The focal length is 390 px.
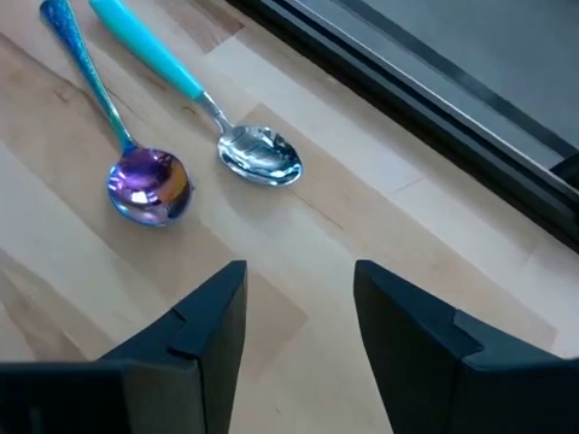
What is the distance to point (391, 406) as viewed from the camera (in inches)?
3.36

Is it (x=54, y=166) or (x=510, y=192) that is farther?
(x=510, y=192)

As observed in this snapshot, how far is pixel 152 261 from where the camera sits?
0.21 meters

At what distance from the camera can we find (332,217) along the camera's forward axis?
9.13 inches

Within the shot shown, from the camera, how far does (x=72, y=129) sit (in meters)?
0.23

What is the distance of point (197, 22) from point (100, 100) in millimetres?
94

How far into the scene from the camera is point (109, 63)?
0.841ft

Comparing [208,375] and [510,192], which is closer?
[208,375]

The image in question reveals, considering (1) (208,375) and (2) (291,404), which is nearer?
(1) (208,375)

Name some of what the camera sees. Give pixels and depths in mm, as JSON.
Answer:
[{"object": "silver-headed teal spoon", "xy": [259, 153], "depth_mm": 228}, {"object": "purple-headed spoon", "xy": [146, 187], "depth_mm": 199}]

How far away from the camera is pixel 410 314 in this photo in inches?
2.93

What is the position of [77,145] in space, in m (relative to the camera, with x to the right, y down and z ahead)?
(-0.127, -0.043, 0.230)

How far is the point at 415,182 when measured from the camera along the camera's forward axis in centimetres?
24.9

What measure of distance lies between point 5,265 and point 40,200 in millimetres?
39

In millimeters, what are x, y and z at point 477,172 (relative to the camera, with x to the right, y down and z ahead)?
(118, -28, 253)

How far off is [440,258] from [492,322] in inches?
1.69

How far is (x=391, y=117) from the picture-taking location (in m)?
0.27

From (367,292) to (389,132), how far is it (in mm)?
189
